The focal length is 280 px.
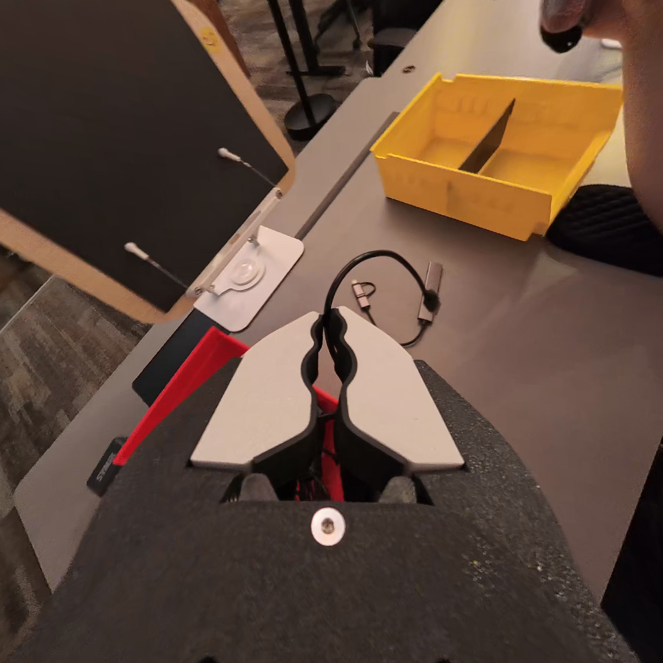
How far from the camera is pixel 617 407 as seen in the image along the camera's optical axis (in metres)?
0.324

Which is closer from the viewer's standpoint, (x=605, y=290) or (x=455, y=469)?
(x=455, y=469)

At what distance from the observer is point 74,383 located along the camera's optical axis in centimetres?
161.3

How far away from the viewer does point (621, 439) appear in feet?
1.024

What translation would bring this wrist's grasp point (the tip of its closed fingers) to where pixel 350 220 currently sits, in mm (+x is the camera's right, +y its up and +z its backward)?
(39, 213, -412)

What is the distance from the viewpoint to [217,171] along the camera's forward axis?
37.8 centimetres

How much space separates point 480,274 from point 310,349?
426mm

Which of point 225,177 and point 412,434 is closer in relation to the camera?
point 412,434

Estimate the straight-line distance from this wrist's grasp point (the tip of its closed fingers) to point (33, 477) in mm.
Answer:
711

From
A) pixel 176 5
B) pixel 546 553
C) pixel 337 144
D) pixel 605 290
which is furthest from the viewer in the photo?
pixel 337 144

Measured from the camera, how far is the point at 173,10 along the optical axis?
1.031 feet

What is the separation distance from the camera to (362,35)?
88.87 inches

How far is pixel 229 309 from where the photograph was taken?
0.539 metres

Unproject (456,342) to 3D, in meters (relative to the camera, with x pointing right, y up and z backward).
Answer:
(0.182, -0.016, -0.404)

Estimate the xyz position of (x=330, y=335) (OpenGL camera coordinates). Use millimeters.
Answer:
(0, -2, -127)

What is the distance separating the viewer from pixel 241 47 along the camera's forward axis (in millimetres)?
2866

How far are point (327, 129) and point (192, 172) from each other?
19.13 inches

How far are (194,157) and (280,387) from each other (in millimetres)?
400

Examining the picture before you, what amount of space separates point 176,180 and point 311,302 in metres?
0.259

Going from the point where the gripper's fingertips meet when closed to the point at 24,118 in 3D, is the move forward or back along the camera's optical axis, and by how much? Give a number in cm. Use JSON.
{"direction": "forward", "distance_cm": 12.7}

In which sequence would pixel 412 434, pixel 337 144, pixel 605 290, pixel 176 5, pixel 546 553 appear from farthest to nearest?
pixel 337 144 → pixel 605 290 → pixel 176 5 → pixel 412 434 → pixel 546 553

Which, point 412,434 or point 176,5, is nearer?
point 412,434

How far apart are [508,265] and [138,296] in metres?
0.530

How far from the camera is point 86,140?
29.7 centimetres

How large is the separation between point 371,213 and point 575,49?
613 mm

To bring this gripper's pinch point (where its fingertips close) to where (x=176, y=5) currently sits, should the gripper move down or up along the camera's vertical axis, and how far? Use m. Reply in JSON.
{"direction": "up", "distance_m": 0.360}

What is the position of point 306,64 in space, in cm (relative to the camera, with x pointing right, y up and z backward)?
(-21.3, 223.5, -233.1)
